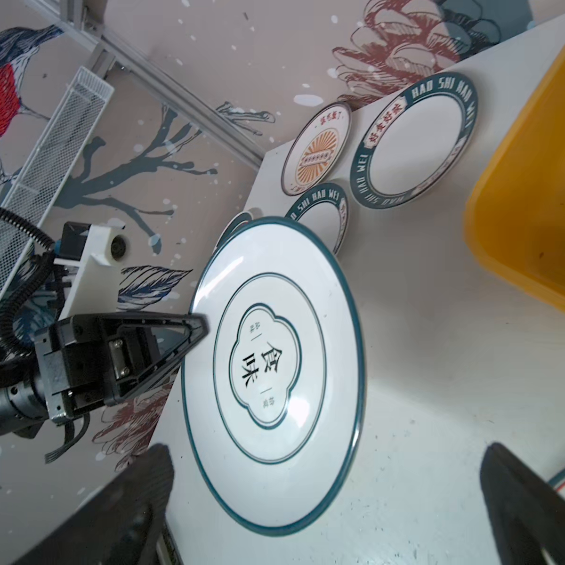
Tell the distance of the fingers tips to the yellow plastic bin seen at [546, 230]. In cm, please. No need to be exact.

25

